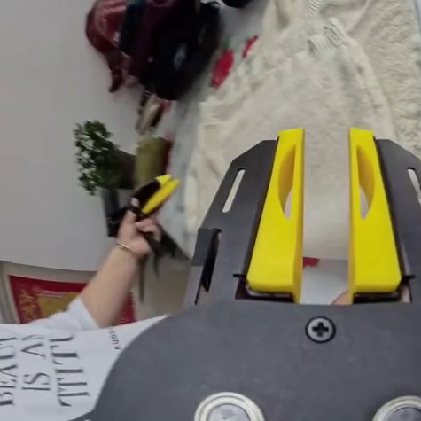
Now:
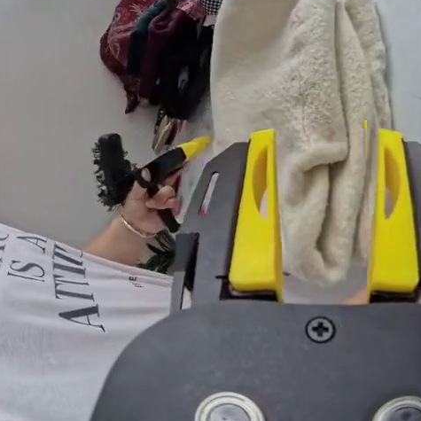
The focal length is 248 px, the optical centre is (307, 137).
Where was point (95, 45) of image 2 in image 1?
[80, 21]
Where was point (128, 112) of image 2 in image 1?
[112, 91]
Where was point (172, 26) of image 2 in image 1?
[171, 0]
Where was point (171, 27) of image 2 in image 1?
[170, 2]
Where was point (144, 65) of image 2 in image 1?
[139, 41]
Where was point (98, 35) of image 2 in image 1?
[85, 10]
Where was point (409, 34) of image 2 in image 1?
out of view
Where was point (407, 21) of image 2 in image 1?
out of view
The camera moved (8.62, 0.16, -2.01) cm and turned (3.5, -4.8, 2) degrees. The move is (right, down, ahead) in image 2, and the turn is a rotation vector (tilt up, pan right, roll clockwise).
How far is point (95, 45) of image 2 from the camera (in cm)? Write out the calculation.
Same point in image 1: (80, 21)
Lens distortion: too large to triangulate
Depth ≈ 163.8 cm
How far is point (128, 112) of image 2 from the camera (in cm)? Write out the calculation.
Same point in image 1: (112, 91)
Lens distortion: too large to triangulate
Depth ≈ 184.7 cm
